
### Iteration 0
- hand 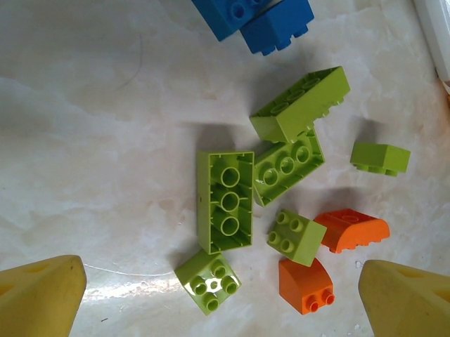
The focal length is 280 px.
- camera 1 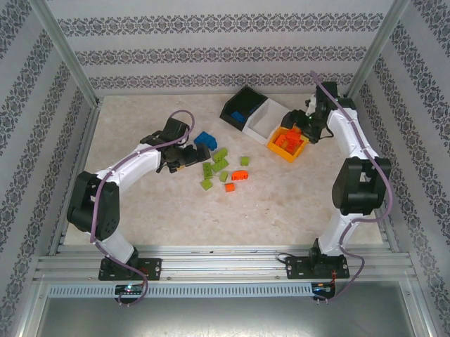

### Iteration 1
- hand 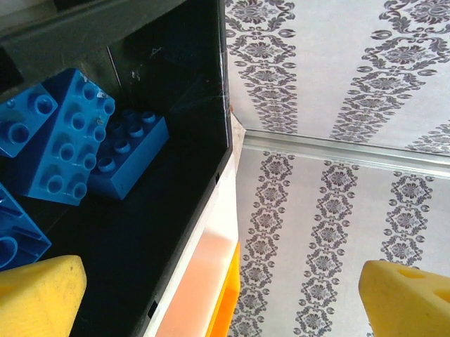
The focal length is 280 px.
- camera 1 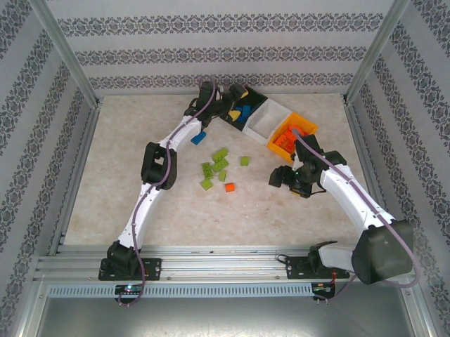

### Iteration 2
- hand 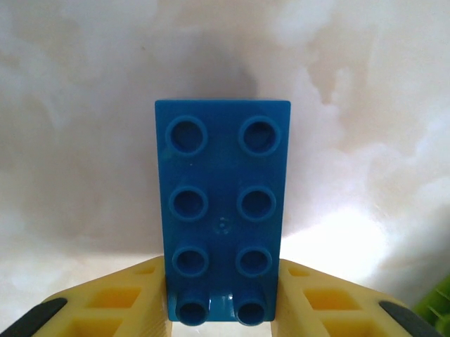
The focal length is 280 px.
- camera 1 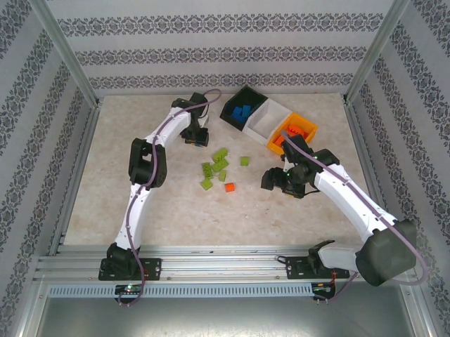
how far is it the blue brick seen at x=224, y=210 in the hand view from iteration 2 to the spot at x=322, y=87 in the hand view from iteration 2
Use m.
0.050 m
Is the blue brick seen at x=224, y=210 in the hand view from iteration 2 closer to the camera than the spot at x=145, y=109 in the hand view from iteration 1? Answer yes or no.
Yes
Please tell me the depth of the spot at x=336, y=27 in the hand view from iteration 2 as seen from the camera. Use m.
0.081 m
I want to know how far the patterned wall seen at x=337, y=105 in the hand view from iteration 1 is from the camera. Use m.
0.393 m
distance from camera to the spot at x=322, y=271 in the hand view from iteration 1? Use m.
0.568 m
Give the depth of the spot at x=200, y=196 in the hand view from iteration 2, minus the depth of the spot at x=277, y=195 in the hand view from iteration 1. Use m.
-0.545 m
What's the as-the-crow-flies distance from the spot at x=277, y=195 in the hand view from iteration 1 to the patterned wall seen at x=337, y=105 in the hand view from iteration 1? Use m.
0.269 m
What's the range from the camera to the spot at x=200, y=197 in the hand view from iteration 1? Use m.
0.169 m
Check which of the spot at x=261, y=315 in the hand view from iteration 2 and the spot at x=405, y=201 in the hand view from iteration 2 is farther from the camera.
The spot at x=405, y=201 in the hand view from iteration 2
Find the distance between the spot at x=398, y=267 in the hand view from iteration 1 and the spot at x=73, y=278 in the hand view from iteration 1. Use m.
0.101 m
